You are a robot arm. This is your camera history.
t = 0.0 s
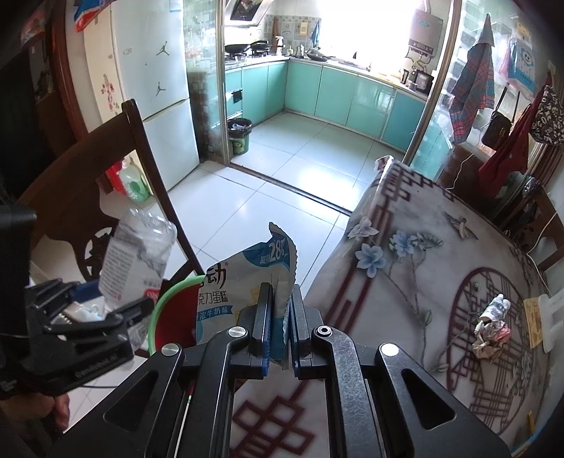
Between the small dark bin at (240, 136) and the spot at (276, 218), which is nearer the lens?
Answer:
the spot at (276, 218)
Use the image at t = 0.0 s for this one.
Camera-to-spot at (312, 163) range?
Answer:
1.81 meters
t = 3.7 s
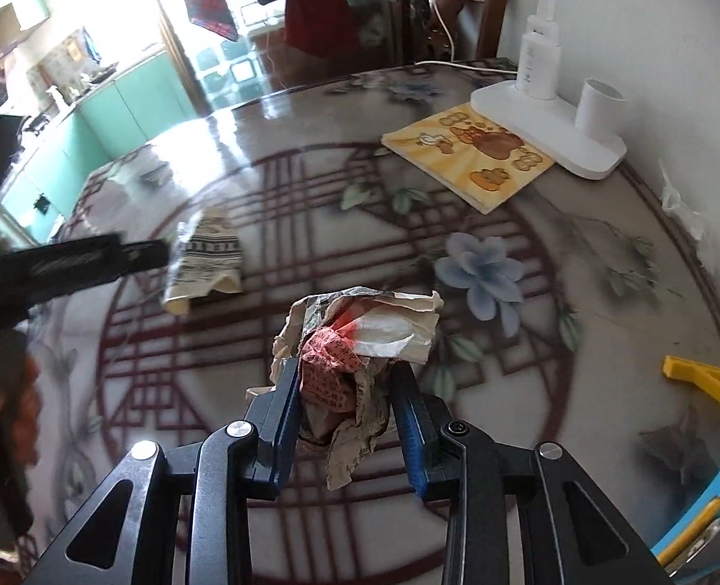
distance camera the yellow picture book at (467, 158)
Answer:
0.30 meters
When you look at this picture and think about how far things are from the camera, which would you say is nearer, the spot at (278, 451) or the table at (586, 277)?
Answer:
the spot at (278, 451)
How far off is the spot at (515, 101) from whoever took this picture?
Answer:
0.33 meters
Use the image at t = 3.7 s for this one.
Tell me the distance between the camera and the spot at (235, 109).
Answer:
0.46 meters
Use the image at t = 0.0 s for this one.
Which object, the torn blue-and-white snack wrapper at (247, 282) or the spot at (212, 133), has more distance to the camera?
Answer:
the spot at (212, 133)
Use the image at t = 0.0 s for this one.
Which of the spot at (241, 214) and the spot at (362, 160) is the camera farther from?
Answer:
the spot at (362, 160)
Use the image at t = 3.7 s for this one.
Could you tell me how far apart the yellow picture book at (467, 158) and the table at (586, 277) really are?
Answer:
0.17 meters
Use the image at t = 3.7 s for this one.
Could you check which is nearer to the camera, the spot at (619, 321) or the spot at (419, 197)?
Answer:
the spot at (619, 321)
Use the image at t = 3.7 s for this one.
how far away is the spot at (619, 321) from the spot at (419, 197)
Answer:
0.22 meters
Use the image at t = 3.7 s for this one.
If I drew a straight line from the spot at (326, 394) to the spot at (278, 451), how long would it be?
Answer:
0.03 meters
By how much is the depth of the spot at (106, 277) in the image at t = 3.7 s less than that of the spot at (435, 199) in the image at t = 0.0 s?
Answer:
0.35 meters
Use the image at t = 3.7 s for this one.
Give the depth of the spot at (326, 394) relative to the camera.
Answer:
0.10 meters
